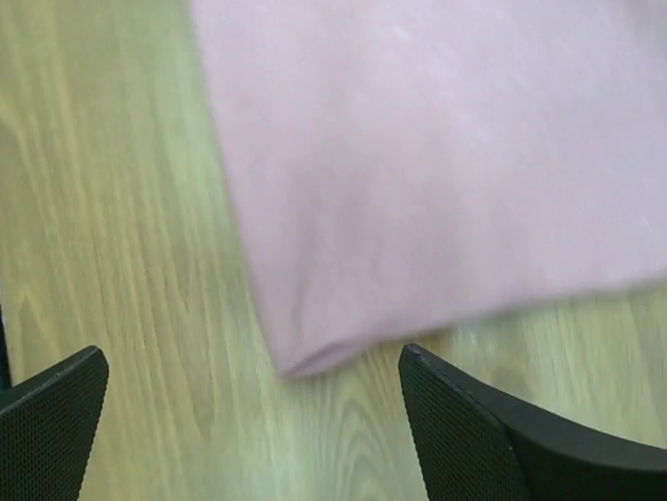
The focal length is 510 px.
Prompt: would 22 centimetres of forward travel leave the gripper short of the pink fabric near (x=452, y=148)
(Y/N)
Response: N

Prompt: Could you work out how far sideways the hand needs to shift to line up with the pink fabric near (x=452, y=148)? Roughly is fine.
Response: Roughly 8 centimetres to the right.

